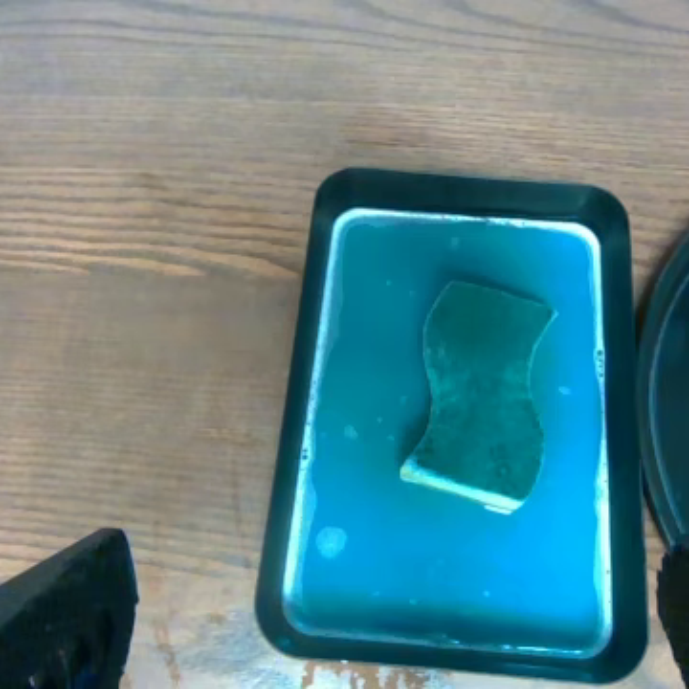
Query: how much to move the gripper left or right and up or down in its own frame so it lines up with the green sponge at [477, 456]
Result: The sideways and vertical offset from the gripper's axis to the green sponge at [477, 456] is 1.6 inches to the right and 4.8 inches down.
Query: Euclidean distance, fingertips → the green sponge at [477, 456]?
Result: Straight-line range from the fingertips to the green sponge at [477, 456]: 9.2 inches.
